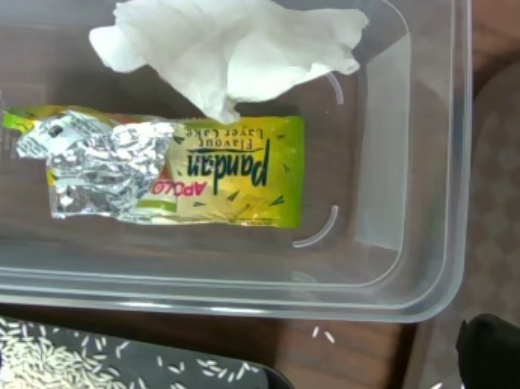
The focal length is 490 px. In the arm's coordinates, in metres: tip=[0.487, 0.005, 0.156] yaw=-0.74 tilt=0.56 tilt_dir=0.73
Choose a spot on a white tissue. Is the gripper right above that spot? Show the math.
White tissue: pixel (234, 47)
Going straight down, the gripper lands at: (214, 293)
Error right in the picture ≈ 0.009 m
Error up in the picture ≈ 0.097 m
Picture right, in the arm's axes = (cos(yaw), sin(yaw)) = (cos(-0.74), sin(-0.74)) = (0.738, -0.674)
Picture up, in the arm's axes = (-sin(yaw), cos(yaw)) = (0.674, 0.738)
Move = error right × picture right + error up × picture up = 0.009 × (0.738, -0.674) + 0.097 × (0.674, 0.738) = (0.072, 0.066) m
Target = tip + move = (0.487, 0.005) + (0.072, 0.066) = (0.559, 0.071) m
Distance to move = √(0.072² + 0.066²) = 0.098 m
Lined up (within 0.02 m)? 0.098 ≥ 0.02, so no
